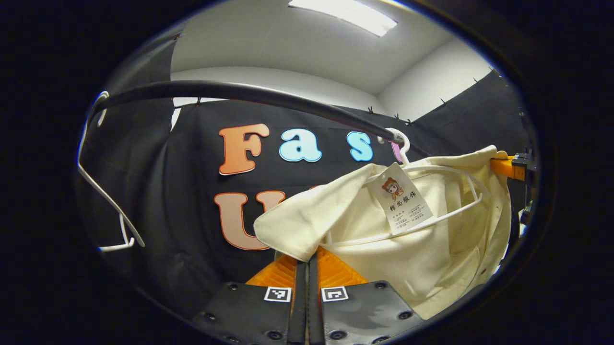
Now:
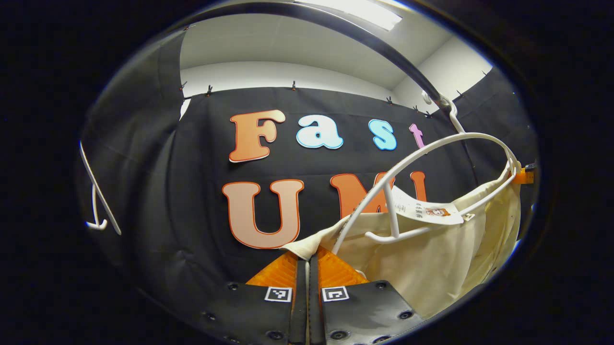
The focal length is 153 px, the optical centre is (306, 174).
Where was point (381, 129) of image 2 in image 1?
[359, 141]
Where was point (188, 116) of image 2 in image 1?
[179, 126]
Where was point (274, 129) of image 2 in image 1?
[259, 143]
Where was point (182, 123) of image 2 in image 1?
[173, 135]
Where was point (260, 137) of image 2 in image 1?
[246, 151]
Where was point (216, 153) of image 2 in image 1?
[206, 164]
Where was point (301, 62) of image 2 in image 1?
[288, 69]
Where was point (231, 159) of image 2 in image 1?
[221, 172]
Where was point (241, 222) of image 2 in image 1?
[232, 227]
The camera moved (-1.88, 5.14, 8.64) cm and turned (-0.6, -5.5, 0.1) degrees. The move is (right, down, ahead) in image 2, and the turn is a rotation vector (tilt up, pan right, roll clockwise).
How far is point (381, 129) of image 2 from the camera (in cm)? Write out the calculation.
Same point in image 1: (359, 141)
Lens distortion: too large to triangulate
Depth ~ 79.7 cm
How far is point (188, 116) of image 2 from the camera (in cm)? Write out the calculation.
Same point in image 1: (179, 126)
Lens distortion: too large to triangulate
Depth ~ 63.4 cm
